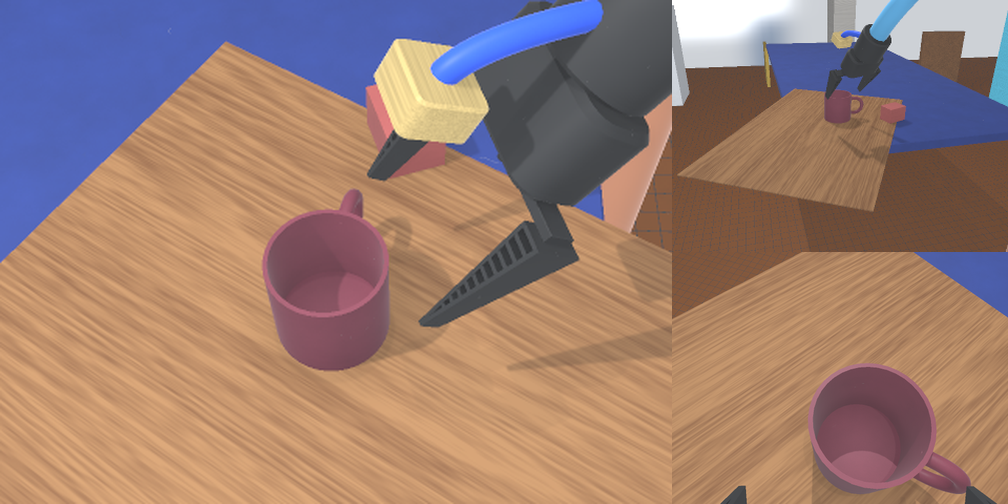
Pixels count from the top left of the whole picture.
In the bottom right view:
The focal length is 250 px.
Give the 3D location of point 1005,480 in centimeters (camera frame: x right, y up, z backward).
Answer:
(13.9, -8.6, -21.7)

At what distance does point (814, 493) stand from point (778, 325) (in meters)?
0.17

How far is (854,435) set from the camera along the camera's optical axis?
0.732 feet

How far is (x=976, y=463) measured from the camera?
222mm

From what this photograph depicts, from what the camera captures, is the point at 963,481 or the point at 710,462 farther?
the point at 710,462

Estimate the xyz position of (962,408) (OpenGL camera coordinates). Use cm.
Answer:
(11.7, -2.9, -24.4)

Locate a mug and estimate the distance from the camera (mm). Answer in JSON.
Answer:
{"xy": [877, 432], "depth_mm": 225}

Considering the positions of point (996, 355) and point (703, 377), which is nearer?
point (703, 377)

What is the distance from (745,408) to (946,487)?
0.18m

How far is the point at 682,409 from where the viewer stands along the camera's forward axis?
23.0 centimetres

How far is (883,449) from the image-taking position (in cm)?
21.9

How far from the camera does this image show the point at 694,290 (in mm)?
1421

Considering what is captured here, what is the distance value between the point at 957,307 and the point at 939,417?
0.472 ft

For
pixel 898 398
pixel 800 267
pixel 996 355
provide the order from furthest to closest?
pixel 800 267 → pixel 996 355 → pixel 898 398

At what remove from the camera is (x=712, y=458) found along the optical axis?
0.21 meters

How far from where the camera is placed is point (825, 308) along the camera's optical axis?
0.29 meters

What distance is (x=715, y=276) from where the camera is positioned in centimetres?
148.0

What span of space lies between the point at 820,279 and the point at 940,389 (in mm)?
192
